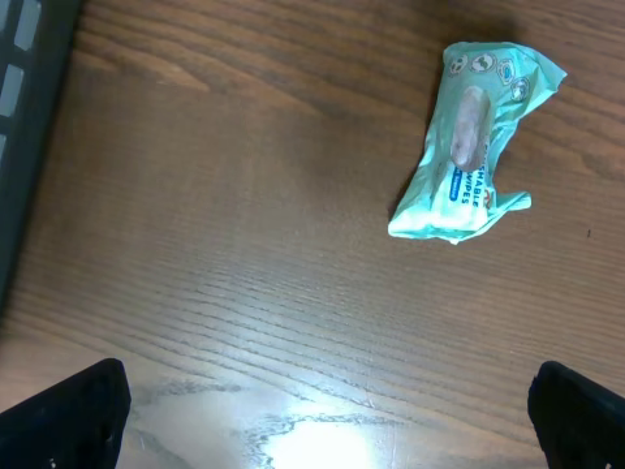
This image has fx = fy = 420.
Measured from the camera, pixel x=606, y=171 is 26.2 cm away.
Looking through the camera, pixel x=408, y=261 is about 26.9 cm away.
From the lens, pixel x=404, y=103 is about 26.5 cm away.
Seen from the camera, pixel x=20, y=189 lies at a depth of 25.7 cm.
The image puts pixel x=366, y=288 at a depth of 27.1 cm.
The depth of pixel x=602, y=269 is 26.4 cm.
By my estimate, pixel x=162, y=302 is 27.7 cm from the camera.
